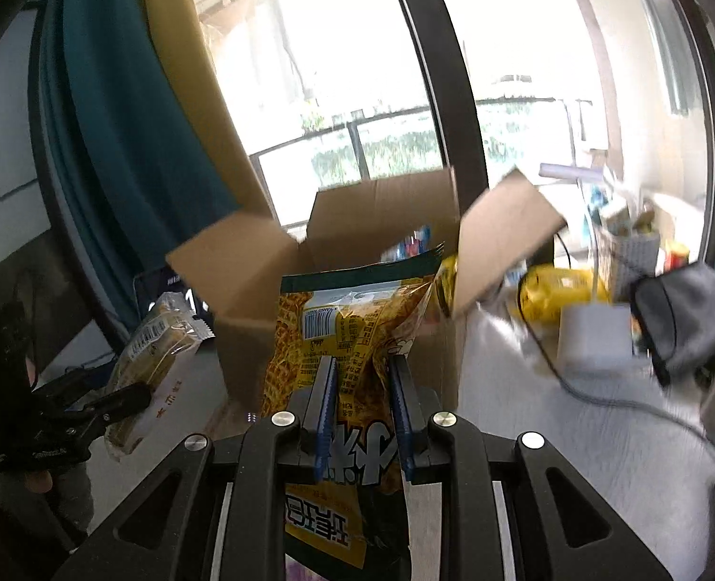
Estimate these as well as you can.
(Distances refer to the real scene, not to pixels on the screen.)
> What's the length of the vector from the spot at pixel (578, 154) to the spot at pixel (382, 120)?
Roughly 140.0 cm.
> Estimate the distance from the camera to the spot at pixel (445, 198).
Roughly 41.5 cm.
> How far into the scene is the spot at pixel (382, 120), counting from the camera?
Roughly 162.5 cm.
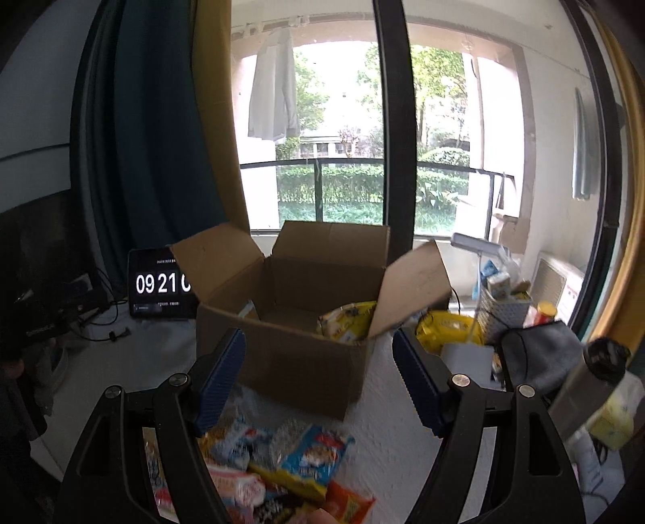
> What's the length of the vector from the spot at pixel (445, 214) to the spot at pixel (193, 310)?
Roughly 202.5 cm.
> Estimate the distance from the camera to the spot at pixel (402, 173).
Roughly 52.1 cm.
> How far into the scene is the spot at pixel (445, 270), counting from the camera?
Roughly 30.0 cm.
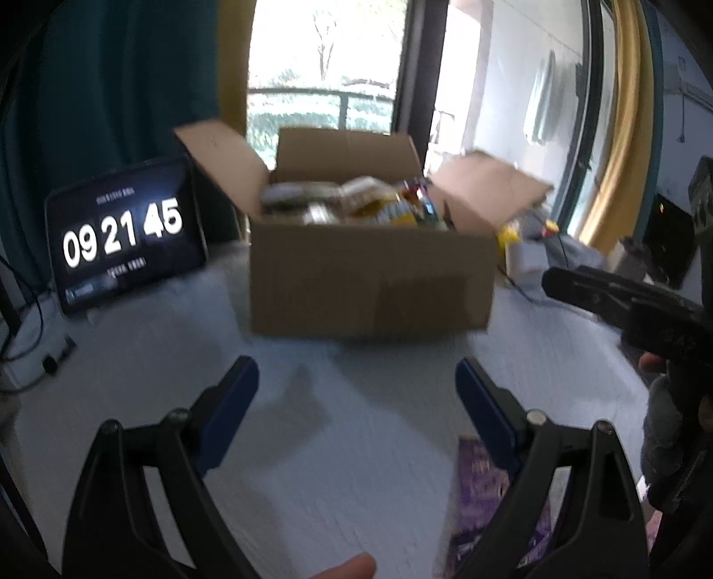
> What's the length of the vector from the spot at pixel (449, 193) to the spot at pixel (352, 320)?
Roughly 26.3 cm.
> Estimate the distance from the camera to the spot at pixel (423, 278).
Roughly 26.2 cm.
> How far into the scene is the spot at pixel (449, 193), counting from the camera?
Roughly 38.5 cm.
